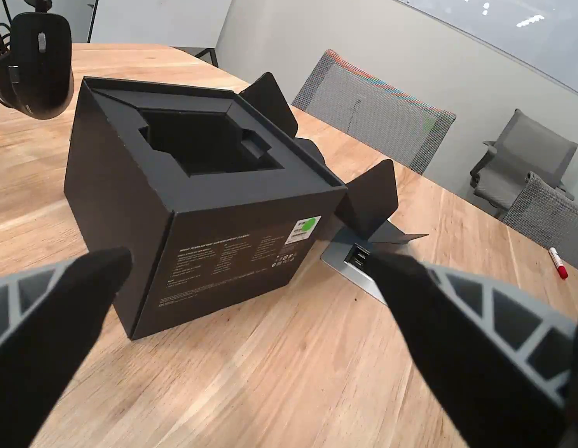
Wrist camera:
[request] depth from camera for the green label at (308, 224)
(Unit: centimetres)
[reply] 41 centimetres.
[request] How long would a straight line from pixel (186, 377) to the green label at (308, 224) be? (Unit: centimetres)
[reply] 19 centimetres.
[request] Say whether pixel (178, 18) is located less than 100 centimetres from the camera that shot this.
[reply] No.
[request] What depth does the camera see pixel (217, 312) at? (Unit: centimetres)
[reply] 41 centimetres.
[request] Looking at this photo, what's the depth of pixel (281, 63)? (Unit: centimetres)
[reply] 281 centimetres.
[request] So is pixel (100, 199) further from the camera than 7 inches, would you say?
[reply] Yes.
